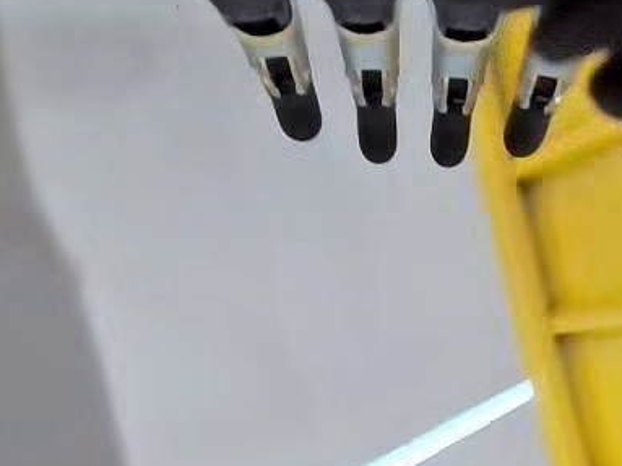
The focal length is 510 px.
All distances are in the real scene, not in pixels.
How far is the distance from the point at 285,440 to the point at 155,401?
14.5cm

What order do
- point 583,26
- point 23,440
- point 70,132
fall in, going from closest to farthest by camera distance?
point 583,26 → point 23,440 → point 70,132

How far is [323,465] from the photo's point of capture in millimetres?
566

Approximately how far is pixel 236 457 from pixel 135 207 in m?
0.274

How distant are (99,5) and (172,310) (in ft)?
1.037

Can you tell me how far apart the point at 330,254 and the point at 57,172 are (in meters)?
0.290

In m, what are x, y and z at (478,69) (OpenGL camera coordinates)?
(0.042, 0.041, -0.131)

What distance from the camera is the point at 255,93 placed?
663 mm

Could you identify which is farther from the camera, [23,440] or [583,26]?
[23,440]

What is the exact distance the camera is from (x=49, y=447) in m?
0.459

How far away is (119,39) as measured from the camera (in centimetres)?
60.2

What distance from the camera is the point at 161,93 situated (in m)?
0.608

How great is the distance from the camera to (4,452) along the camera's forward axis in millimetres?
447

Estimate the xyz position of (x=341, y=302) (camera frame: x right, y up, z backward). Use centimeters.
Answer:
(3.8, -8.8, -64.0)

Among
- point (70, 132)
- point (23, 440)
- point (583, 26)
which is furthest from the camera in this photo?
point (70, 132)

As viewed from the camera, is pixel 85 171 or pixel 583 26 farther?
pixel 85 171

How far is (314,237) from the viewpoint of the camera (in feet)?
2.126

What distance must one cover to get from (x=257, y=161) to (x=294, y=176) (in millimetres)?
48

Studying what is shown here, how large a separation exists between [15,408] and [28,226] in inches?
6.32

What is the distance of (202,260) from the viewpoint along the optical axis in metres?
0.572

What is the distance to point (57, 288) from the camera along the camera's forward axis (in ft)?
1.652

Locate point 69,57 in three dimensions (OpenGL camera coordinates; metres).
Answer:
(-0.226, 0.162, -0.573)

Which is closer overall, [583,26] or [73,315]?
[583,26]
